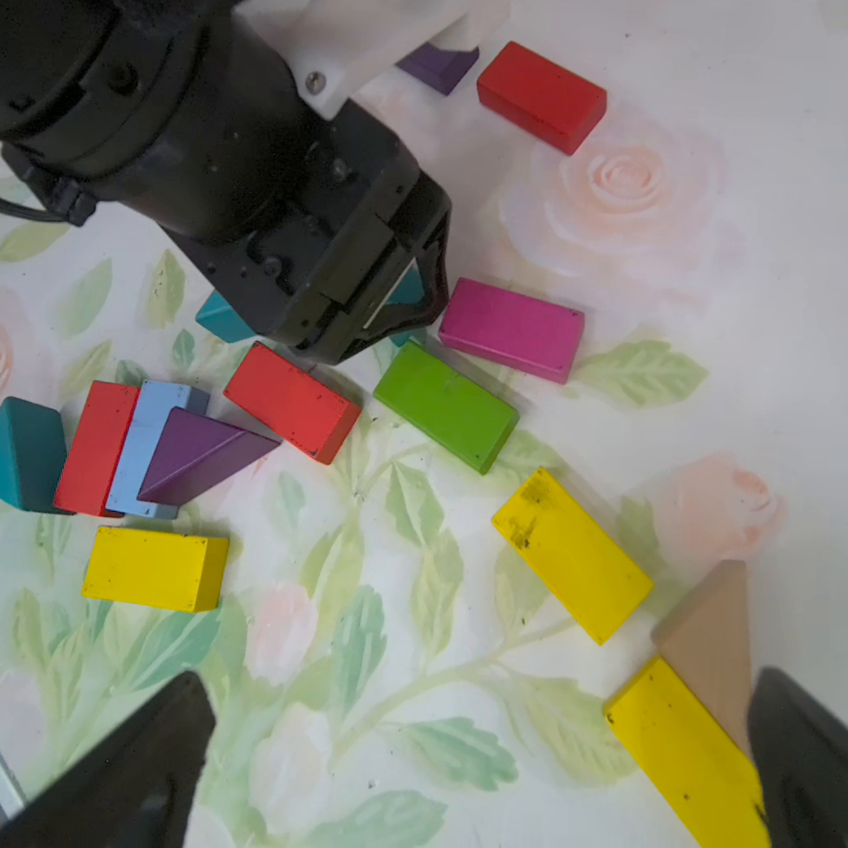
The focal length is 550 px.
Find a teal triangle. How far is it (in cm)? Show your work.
Pixel: (17, 454)
Edge pixels: (13, 506), (59, 412)
Size in the image = √((59 − 13)² + (506 − 412)²) = 105 px
True size ≈ 5.2 cm
Depth = focal length × true size ÷ size in the image = 550 × 5.2 ÷ 105 = 27.2 cm
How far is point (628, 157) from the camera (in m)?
0.264
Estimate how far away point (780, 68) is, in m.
0.260
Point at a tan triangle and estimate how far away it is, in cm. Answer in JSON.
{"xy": [711, 641], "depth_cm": 18.2}
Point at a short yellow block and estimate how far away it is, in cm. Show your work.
Pixel: (154, 570)
Edge pixels: (90, 560), (222, 577)
Size in the image = √((222 − 90)² + (577 − 560)²) = 133 px
True size ≈ 6.2 cm
Depth = focal length × true size ÷ size in the image = 550 × 6.2 ÷ 133 = 25.6 cm
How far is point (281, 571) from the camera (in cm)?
24.6
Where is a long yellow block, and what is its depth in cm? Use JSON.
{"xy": [573, 552], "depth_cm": 21.0}
